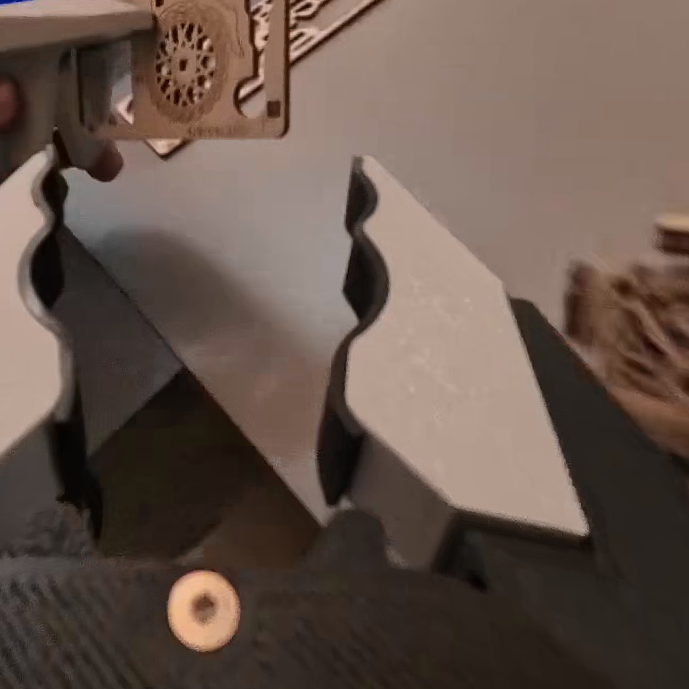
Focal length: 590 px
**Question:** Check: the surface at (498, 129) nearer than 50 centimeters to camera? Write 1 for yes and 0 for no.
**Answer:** 1

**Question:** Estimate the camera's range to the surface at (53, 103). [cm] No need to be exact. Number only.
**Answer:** 17

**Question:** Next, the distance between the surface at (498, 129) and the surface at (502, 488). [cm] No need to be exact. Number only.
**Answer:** 19

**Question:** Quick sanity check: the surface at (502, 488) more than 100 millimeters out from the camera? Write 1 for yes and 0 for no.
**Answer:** 0

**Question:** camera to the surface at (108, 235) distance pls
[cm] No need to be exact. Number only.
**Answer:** 27

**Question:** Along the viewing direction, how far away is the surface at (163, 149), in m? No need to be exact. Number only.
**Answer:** 0.29

